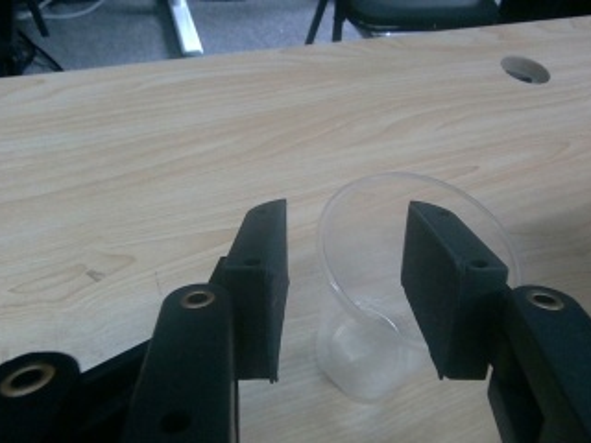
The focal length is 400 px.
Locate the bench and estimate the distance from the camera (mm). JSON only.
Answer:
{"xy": [104, 157], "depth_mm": 277}

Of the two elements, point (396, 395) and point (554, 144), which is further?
point (554, 144)

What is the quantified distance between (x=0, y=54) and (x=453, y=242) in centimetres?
163.2

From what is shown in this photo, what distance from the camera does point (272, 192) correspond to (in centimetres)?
26.9

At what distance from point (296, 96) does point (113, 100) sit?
14.4 cm

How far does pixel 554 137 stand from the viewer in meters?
0.330

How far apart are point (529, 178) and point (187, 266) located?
0.255m

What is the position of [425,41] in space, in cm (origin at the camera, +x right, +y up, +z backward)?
(13.6, 18.8, -41.3)

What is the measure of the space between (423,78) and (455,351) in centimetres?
34.2

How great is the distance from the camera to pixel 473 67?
388 mm

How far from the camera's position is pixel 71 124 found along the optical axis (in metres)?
0.295

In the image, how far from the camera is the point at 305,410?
0.617 feet

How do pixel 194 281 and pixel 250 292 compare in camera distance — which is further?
pixel 194 281

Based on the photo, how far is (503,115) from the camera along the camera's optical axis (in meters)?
0.343

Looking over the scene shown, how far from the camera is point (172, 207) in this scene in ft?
0.839

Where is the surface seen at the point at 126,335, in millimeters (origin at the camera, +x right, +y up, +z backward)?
(-85, -57, -204)

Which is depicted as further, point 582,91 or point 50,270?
point 582,91

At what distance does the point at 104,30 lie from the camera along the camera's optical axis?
5.004 ft
